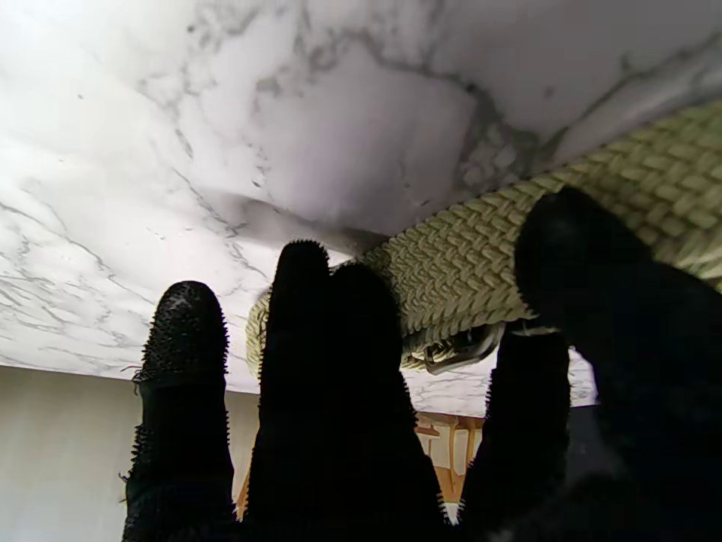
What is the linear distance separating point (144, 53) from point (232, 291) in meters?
0.127

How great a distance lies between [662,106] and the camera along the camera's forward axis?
82 millimetres

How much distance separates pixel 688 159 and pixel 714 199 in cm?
1.0

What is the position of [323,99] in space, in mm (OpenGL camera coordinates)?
(-8, 36, -88)

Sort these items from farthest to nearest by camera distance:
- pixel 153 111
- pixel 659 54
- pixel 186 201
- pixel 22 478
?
pixel 22 478 > pixel 186 201 > pixel 153 111 > pixel 659 54

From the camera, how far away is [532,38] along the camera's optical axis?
0.071 m

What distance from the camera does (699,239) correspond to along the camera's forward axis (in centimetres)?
7.6

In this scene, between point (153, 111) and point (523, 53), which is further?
point (153, 111)

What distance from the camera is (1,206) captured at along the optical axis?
0.137 metres

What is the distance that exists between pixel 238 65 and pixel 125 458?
519mm

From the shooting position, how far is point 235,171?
0.112 m

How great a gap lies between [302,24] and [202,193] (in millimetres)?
64

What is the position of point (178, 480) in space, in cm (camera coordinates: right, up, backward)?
(-4.3, -4.9, -9.9)

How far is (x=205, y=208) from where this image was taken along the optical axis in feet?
0.427

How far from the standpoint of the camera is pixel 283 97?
8.8cm

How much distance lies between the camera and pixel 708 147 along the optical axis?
77 millimetres

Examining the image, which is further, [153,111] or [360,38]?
[153,111]

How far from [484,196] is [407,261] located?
2.8 cm

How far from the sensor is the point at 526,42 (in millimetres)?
72

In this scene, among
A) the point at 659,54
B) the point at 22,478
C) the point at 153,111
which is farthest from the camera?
the point at 22,478

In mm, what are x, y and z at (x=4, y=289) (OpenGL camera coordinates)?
(-173, -9, -209)

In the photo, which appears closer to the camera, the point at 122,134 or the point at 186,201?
the point at 122,134
